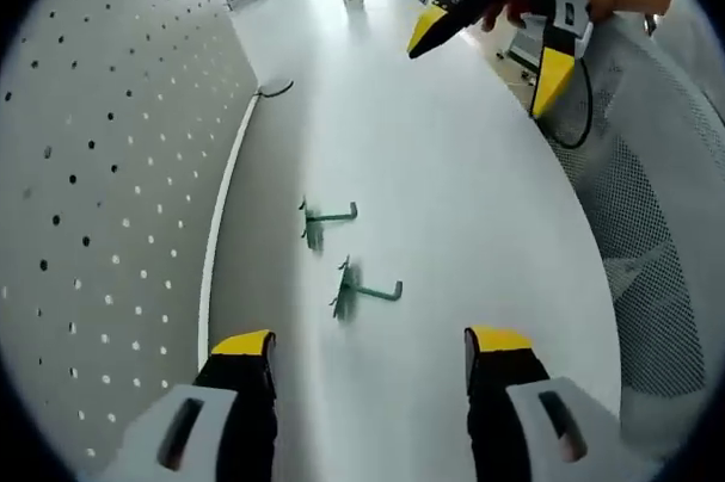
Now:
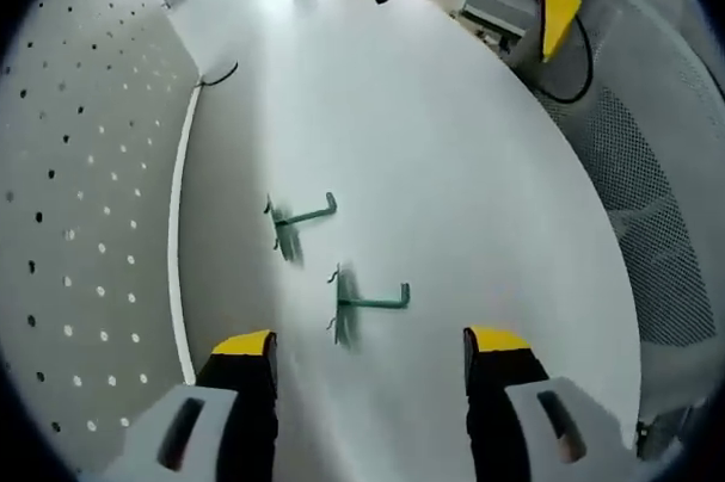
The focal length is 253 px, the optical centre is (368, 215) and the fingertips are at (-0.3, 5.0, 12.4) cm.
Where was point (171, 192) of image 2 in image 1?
[218, 192]
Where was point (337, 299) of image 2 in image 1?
[341, 282]
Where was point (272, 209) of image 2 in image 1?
[306, 207]
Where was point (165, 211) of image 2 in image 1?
[210, 211]
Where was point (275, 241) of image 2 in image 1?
[303, 231]
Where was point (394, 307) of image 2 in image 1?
[388, 298]
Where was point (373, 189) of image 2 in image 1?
[389, 203]
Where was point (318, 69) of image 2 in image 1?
[362, 97]
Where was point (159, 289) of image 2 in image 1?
[194, 277]
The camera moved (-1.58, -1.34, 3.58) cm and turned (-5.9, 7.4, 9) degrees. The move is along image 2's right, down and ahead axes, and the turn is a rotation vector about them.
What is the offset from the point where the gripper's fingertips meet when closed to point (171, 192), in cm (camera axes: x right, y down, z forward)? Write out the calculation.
Match in image 1: (218, 192)
Lens distortion: too large to triangulate
Depth by eye ≈ 17.4 cm
Right of the camera ≈ -17.5 cm
Down from the camera ≈ -2.0 cm
From the fingertips = (right, down, depth) − fingertips = (-17.5, -2.0, 17.4) − (-0.3, 5.0, 12.4) = (-17.2, -7.0, 5.0) cm
Between the fingers? no
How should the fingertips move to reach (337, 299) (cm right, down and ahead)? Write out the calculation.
Match in image 1: (341, 282)
Lens distortion: small
Corrected for the turn = (341, 282) rotated by (5.9, -7.4, -9) degrees = (317, 262)
Parallax in y = 262 − 299 = -37 px
Pixels from centre = 262 − 215 = 47 px
Depth = (focal length × move down − pixels from centre × move ahead) / parallax = (253 × (-1.34) − 47 × 3.58) / (-37) = (-339.02 − 168.26) / (-37) = -507.28 / (-37) = 13.7 cm
Right of the camera ≈ -1.7 cm
Down from the camera ≈ 4.8 cm
From the fingertips = (right, down, depth) − fingertips = (-1.7, 4.8, 13.7) − (-0.3, 5.0, 12.4) = (-1.4, -0.2, 1.3) cm
Between the fingers? maybe
